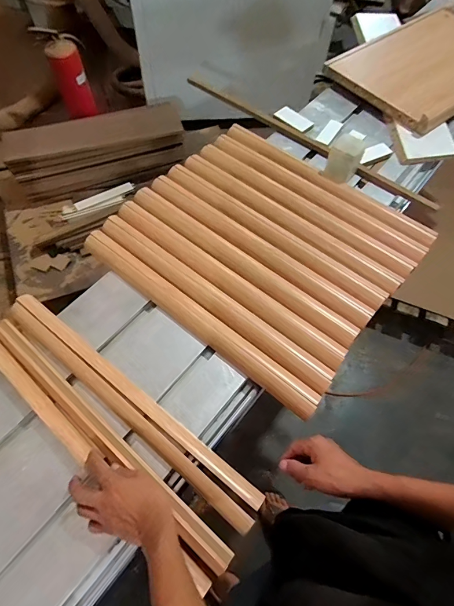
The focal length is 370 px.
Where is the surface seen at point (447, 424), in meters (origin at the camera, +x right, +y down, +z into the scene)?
(0.861, 0.474, 1.436)

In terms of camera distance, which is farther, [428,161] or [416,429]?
[416,429]

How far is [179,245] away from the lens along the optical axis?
0.759 metres

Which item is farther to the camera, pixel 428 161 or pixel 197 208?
pixel 428 161

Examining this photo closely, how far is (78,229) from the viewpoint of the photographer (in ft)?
5.460

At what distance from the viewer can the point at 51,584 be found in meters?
0.518

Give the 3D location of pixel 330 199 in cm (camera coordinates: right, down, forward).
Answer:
(23.5, -23.7, 83.7)

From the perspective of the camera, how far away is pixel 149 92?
6.622 feet

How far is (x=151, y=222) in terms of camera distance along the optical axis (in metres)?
0.790

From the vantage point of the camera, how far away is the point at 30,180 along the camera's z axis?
1.676m

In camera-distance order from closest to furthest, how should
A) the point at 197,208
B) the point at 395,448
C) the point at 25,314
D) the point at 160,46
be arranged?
the point at 25,314 → the point at 197,208 → the point at 395,448 → the point at 160,46

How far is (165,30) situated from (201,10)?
196mm

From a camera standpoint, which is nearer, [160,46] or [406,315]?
[406,315]

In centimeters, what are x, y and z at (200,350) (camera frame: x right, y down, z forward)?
(-4.9, 8.9, 68.4)

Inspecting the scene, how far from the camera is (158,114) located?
5.500ft

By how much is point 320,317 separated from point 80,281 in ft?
3.926

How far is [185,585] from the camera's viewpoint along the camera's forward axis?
417 millimetres

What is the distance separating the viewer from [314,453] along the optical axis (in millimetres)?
525

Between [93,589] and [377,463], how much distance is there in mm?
1154

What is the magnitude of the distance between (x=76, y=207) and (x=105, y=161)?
0.256 meters

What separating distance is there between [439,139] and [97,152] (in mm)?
1417

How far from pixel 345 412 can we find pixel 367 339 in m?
0.347

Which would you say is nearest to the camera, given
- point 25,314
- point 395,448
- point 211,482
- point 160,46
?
point 211,482
